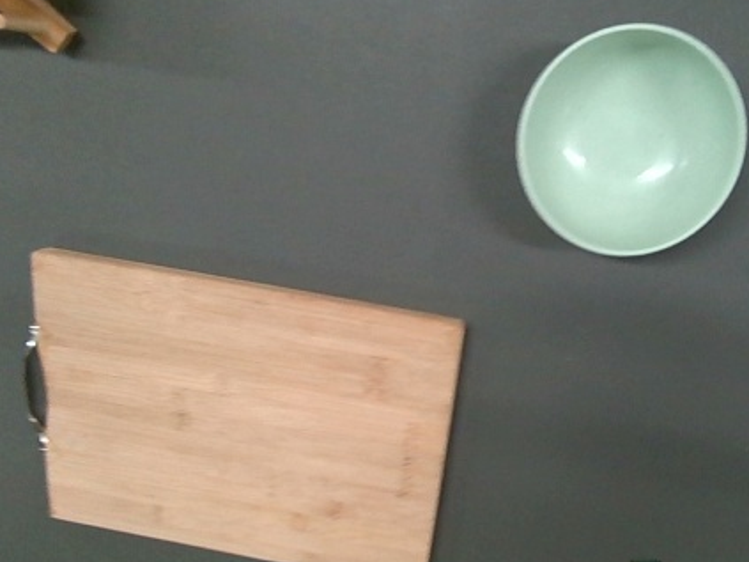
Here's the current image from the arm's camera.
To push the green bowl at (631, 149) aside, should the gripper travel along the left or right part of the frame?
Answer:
Right
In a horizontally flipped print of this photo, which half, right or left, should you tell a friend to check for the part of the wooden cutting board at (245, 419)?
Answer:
Right
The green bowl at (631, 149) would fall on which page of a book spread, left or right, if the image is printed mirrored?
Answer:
Left
